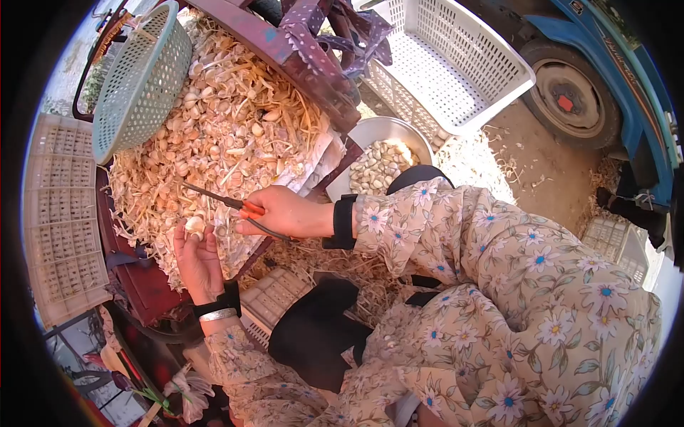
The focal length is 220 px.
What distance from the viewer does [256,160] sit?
0.361m

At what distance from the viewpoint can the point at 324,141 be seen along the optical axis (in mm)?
309

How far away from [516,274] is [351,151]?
30.9 cm

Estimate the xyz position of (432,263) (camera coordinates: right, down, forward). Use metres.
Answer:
(0.088, 0.052, 0.236)

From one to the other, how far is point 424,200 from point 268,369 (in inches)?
12.49

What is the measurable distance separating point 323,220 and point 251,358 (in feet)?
0.771

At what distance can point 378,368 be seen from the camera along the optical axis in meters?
0.208

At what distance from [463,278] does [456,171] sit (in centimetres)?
52.0

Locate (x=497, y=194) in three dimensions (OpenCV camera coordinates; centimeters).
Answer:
(51.7, -8.3, 66.8)

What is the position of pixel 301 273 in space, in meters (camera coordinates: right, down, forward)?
(-0.191, 0.200, 0.754)

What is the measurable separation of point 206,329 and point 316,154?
32.4 cm

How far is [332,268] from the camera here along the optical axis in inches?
29.35

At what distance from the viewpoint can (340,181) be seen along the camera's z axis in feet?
2.198

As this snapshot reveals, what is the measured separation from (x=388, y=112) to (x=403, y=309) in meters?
0.663

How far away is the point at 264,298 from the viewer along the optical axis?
0.576m

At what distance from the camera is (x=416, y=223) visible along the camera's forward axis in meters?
0.222

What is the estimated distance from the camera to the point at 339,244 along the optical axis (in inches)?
10.66

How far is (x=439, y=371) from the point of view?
0.122 m
